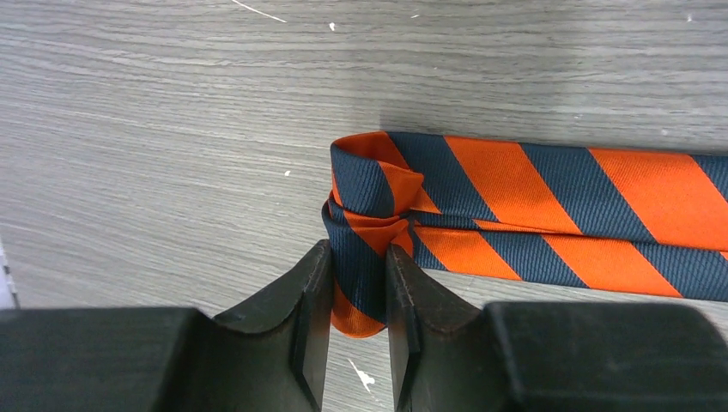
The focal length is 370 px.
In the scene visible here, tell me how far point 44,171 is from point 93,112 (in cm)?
7.5

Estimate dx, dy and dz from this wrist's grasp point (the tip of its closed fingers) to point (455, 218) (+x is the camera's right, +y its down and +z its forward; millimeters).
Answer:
(43, -13, 13)

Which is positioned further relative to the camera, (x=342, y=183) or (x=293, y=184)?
(x=293, y=184)

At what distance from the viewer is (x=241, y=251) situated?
219mm

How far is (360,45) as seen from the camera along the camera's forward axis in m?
0.160

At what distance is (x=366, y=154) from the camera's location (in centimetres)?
15.0

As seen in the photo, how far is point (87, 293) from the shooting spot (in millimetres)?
285

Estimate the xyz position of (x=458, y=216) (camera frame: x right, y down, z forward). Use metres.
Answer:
(0.041, 0.004, 0.162)

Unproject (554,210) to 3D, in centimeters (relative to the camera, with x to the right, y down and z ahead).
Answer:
(7.5, 0.1, 14.6)

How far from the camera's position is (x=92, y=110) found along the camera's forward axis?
0.224 metres

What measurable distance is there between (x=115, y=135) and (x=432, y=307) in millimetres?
228

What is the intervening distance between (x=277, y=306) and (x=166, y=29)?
17.7 centimetres

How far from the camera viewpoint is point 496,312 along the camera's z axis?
0.121ft

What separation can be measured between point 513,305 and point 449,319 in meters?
0.042

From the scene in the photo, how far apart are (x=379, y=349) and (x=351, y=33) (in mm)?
163

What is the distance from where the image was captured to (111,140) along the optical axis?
22.6 cm

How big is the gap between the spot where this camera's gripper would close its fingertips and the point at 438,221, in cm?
4.1

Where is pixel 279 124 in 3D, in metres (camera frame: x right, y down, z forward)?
(-0.042, -0.042, 0.185)

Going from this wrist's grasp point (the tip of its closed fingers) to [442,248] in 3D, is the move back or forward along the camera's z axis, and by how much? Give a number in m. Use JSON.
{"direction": "forward", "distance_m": 0.019}

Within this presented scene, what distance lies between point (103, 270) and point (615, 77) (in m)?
0.327

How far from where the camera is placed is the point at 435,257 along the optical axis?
0.171 metres

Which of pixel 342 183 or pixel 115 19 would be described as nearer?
pixel 342 183

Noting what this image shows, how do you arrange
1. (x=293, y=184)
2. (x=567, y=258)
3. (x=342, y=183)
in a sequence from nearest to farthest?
(x=342, y=183) < (x=567, y=258) < (x=293, y=184)

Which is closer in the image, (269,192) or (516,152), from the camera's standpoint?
(516,152)

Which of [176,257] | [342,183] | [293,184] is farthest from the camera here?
[176,257]

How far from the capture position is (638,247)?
5.62 inches

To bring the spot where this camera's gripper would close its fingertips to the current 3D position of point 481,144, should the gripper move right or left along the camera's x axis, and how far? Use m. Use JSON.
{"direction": "right", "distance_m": 0.050}
